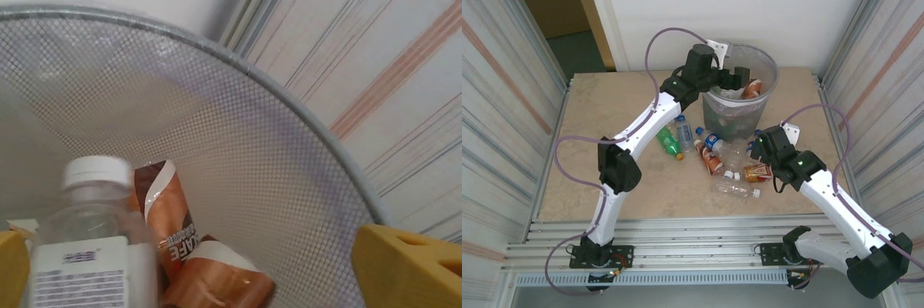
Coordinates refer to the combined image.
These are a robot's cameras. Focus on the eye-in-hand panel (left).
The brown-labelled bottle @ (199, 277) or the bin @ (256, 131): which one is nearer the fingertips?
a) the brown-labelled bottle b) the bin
a
